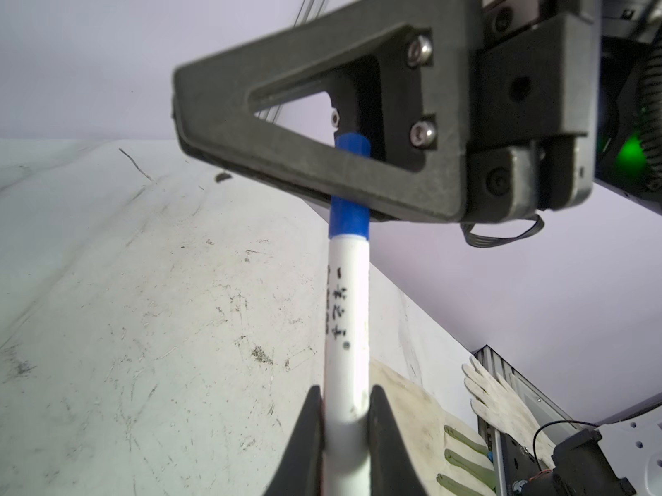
(1) Give me the range from the camera to the blue cap at (x=349, y=218). [inches] Number only.
Solution: 3.4
(2) Which would the camera see as farther away: pixel (x=186, y=28) or pixel (x=600, y=249)?
Solution: pixel (x=600, y=249)
(3) Tell me the distance from the viewpoint to pixel (x=449, y=283). [inches] Number only.
Solution: 24.6
(4) What distance is pixel (x=334, y=336) from the camera at? [inches] Number only.
Solution: 3.1
